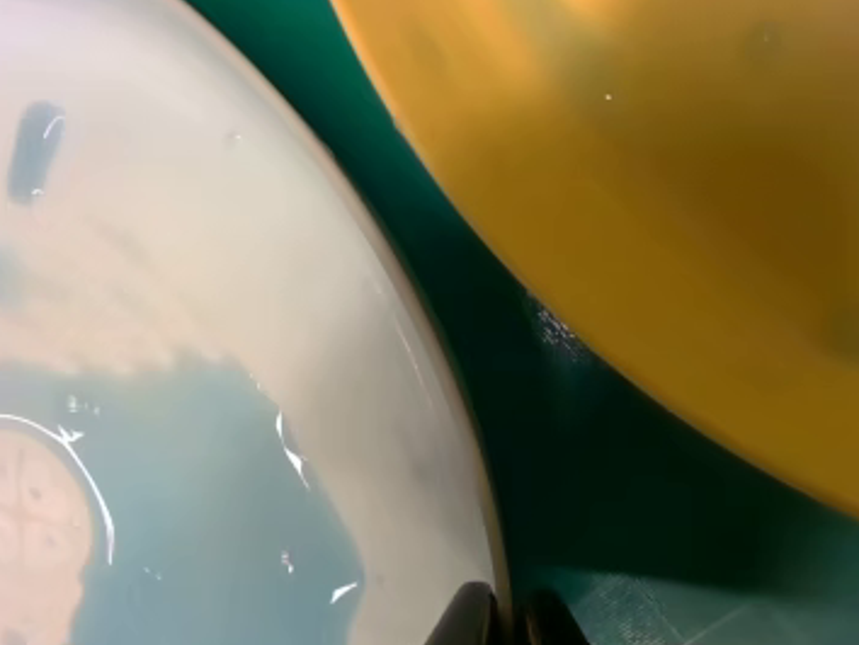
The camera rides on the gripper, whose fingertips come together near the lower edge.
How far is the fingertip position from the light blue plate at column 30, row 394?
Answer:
0.08 metres
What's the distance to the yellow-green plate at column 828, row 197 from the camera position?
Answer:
0.08 metres
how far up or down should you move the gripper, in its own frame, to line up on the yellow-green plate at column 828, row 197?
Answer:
0.05 metres up
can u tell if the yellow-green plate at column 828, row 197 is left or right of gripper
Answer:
right
